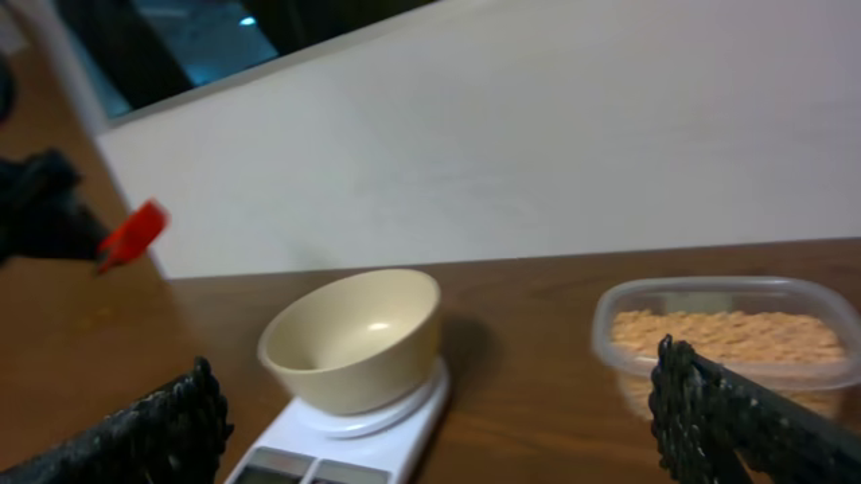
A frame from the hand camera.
how far and which way, in camera directions (left/right, up/down, forward/back), is the white scale at pixel (318, 448) from the bowl at pixel (347, 347)?
A. 0.8 centimetres left, 6.2 centimetres down and 9.4 centimetres back
B. 0.8 centimetres left, 6.2 centimetres up and 9.4 centimetres back
A.
In the robot's view, is the bowl at pixel (347, 347) wider than 8 centimetres?
A. Yes
B. No
A.
